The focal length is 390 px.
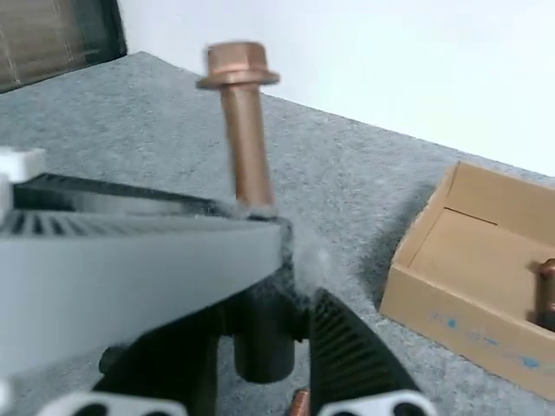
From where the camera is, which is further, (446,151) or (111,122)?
(111,122)

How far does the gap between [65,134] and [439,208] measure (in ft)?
1.555

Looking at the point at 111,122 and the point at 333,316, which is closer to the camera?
the point at 333,316

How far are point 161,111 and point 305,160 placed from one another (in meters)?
0.254

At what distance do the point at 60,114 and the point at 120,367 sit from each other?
59.7 cm

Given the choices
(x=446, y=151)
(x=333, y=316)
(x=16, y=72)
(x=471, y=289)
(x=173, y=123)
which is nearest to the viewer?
(x=333, y=316)

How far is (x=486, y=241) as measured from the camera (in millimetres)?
352

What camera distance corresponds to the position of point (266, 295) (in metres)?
0.108

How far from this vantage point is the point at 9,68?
615 millimetres

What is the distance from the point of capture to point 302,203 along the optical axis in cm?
40.1

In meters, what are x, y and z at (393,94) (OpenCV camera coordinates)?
(0.129, -0.139, 0.481)

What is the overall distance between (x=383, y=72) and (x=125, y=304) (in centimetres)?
46.6

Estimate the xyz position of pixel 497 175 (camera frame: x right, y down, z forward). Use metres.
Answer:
(0.180, -0.028, 0.337)

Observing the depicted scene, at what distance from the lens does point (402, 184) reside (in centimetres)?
43.2

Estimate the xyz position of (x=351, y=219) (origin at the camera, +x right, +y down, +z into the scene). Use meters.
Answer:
(0.062, 0.011, 0.380)

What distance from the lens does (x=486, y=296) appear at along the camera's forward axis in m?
0.300

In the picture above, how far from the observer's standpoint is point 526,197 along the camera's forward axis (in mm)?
331

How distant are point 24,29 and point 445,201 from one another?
0.669 metres

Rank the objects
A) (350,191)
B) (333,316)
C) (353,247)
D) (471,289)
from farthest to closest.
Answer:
(350,191) > (353,247) > (471,289) > (333,316)

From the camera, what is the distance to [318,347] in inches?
3.80

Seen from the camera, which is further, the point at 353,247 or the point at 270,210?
the point at 353,247

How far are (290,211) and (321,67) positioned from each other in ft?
0.757

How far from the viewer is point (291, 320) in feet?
0.371
